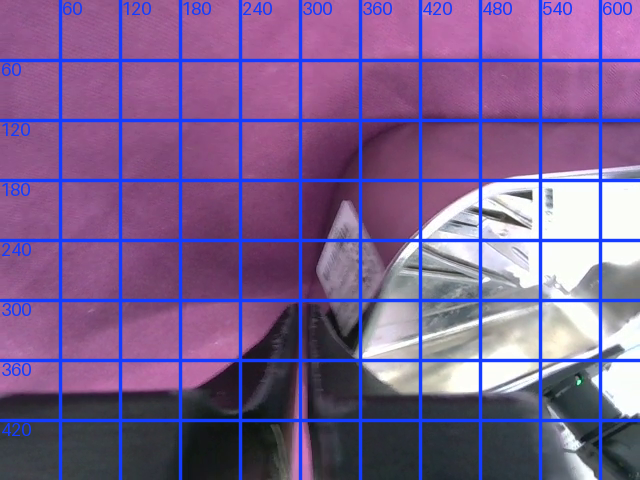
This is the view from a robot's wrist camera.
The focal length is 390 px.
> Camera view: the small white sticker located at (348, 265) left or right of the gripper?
right
